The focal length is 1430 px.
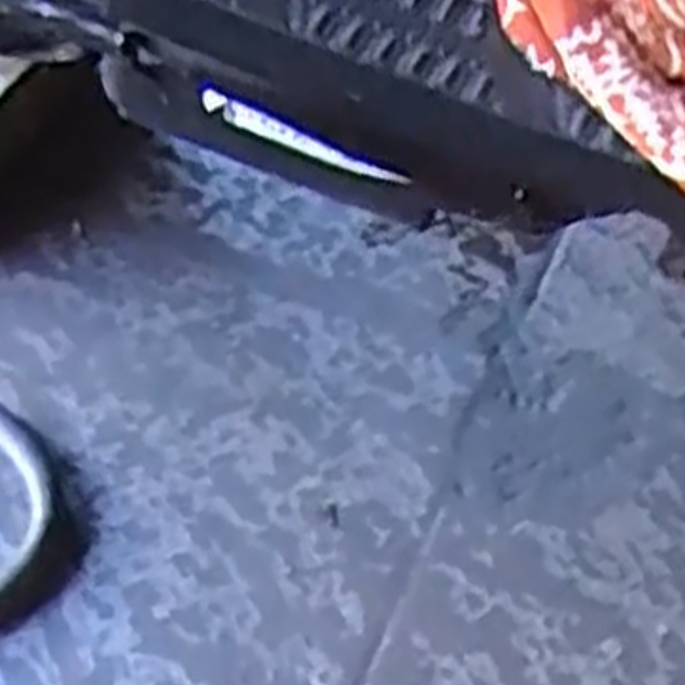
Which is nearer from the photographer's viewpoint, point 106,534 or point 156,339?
point 106,534

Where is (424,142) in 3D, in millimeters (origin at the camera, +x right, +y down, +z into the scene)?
(23, -56, 397)

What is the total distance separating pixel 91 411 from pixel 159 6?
327 millimetres

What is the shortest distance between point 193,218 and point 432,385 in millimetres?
164

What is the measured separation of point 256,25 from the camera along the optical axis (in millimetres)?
375

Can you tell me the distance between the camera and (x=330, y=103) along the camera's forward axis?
392 millimetres

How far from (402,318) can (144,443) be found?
0.137 m

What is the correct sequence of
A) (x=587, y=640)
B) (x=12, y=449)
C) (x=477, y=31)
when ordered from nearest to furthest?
(x=477, y=31), (x=587, y=640), (x=12, y=449)

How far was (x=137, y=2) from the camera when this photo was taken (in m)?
0.387

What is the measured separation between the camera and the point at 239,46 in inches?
15.02

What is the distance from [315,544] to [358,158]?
25.7 centimetres

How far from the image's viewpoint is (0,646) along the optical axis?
605 millimetres

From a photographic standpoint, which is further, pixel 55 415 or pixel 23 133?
pixel 23 133

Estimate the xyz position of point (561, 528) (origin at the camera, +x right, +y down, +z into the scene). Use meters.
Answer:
(0.095, 0.081, 0.622)

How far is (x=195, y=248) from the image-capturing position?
74.0 cm

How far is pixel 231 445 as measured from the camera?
26.16 inches

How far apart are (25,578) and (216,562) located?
8.1 centimetres

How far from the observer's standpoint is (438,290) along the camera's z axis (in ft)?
2.336

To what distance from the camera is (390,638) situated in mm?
598

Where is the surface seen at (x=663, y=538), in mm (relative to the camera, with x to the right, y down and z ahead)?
(140, 85, 618)

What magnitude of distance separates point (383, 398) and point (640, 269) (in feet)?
0.497

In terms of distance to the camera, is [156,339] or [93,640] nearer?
[93,640]

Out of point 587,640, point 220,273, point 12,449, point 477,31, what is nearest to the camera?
point 477,31
